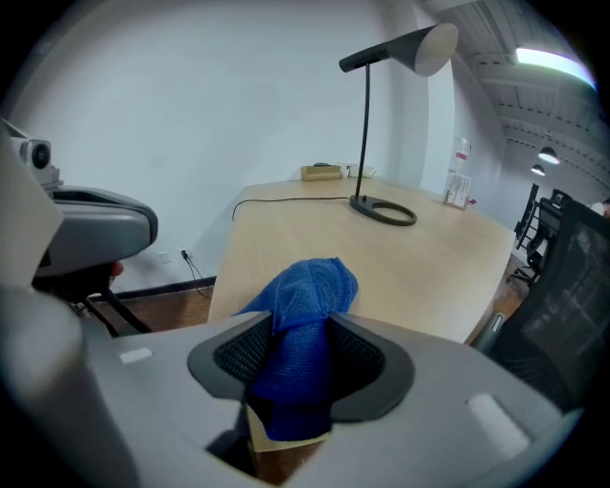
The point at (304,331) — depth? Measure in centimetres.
I'd say 8.2 cm.
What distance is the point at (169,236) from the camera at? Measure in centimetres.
Roughly 84.5 cm from the viewpoint.
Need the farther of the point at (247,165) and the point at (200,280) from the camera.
That would be the point at (200,280).
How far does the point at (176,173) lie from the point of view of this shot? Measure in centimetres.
I'd estimate 67.9 cm.
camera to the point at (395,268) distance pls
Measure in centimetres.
The depth is 20.4 cm.
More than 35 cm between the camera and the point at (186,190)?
Yes
